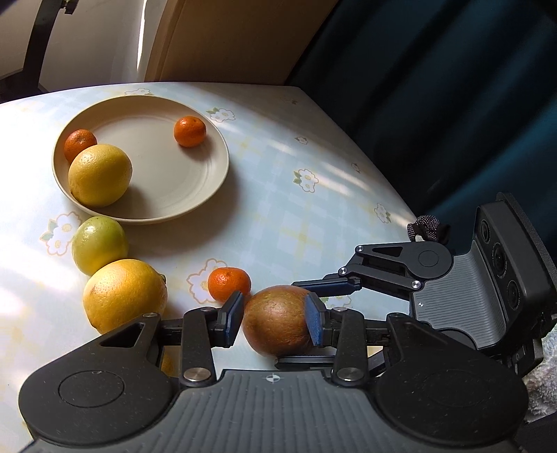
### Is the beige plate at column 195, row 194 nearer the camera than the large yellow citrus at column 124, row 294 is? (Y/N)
N.

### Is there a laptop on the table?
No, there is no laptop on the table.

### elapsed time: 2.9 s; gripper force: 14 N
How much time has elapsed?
2.9 s

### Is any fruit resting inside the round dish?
Yes, it is.

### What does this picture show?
Black robotic grippers reach over a table with a floral cloth, where round fruits sit on and around a pale round dish.

